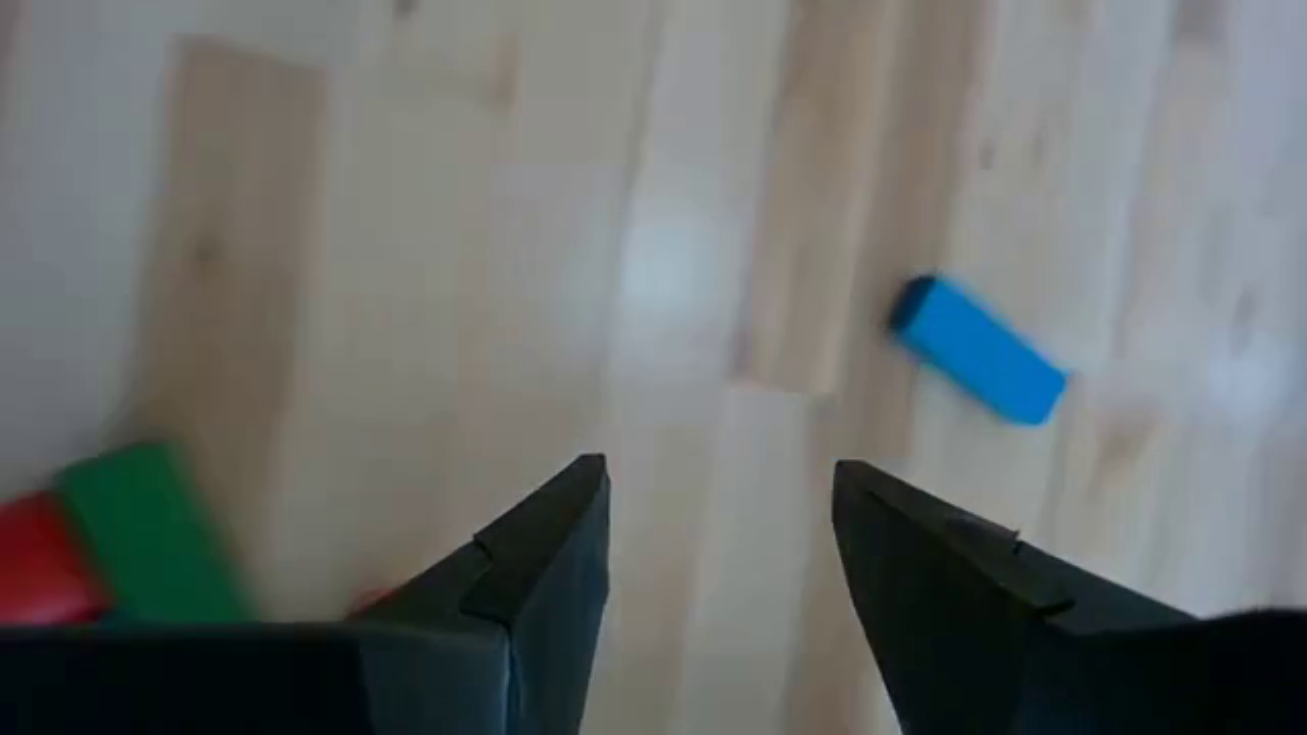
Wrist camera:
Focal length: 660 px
**I want to know how far the blue block at (946, 327) is from the camera.**
0.247 metres

**gripper aperture needed for the blue block at (946, 327)?**
0.028 metres

**In this picture, how far from the camera is the green block at (133, 509)?**
0.170 metres

**What is the true 3D distance from the blue block at (946, 327) to the green block at (133, 509)?**
0.261 metres

